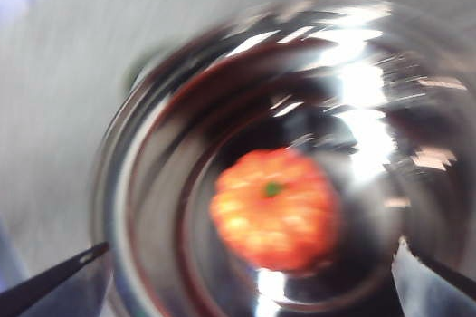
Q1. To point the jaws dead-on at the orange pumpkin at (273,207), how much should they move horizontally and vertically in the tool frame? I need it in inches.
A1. You'd move 0.5 inches to the right and 1.3 inches down.

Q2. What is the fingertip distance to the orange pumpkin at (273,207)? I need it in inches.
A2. The gap is 4.2 inches.

